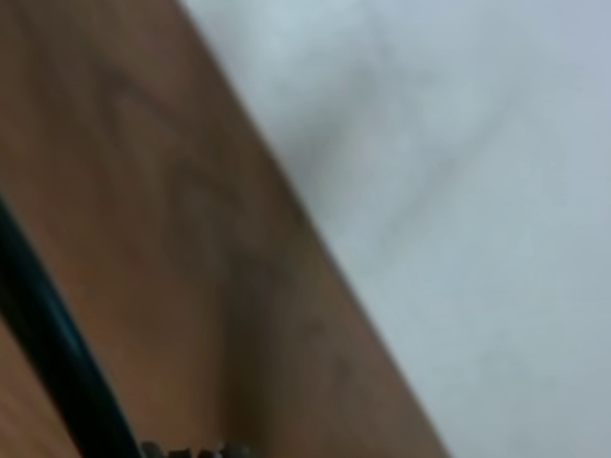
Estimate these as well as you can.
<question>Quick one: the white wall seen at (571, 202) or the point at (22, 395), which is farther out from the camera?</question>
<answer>The white wall seen at (571, 202)</answer>
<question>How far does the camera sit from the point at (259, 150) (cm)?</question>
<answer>56.9cm</answer>
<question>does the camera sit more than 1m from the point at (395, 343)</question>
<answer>No</answer>
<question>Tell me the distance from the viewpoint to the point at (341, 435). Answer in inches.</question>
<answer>28.0in</answer>
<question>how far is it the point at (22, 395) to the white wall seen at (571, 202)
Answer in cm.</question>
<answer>42.2cm</answer>
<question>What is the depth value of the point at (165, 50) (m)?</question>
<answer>0.466m</answer>
